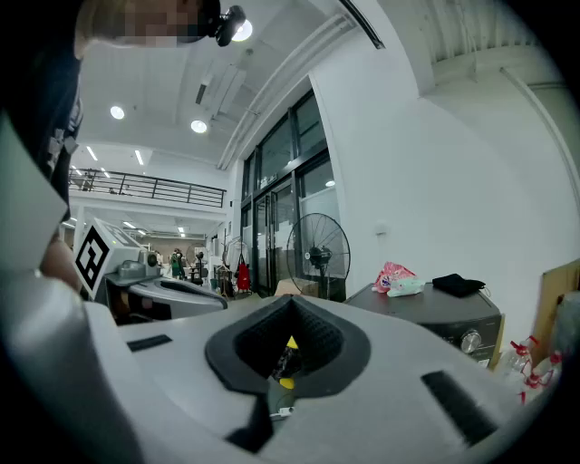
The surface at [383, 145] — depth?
1.06 m.

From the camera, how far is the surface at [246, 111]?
3.03 m.

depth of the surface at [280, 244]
2.78 m.

